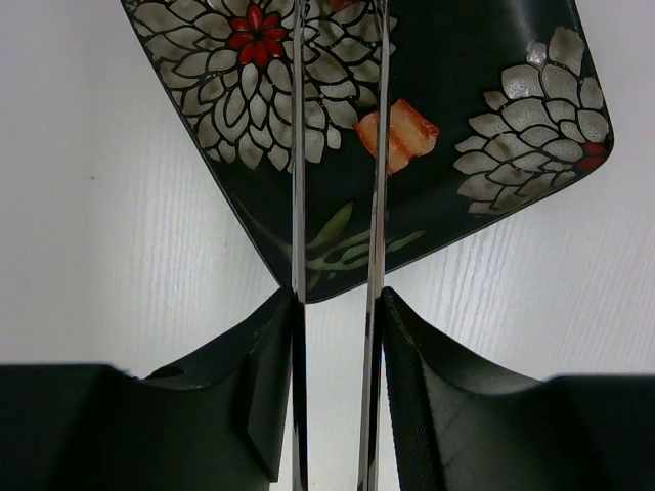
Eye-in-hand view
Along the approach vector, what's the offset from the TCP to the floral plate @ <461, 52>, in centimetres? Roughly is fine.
13 cm

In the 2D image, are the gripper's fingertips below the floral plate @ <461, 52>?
yes

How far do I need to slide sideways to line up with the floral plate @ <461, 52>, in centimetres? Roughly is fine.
6 cm right

